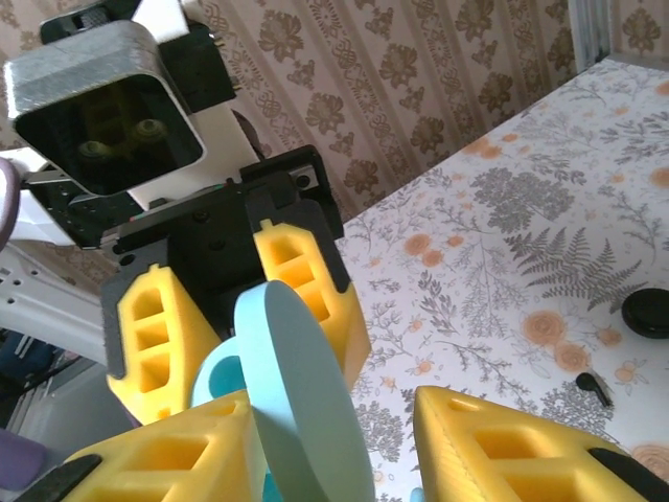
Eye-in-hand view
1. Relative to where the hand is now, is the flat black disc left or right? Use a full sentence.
Aligning the TCP with the flat black disc requires a shift to the right.
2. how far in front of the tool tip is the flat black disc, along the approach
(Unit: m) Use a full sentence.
In the gripper's forward direction, the gap from the tips to the flat black disc measures 0.232 meters.
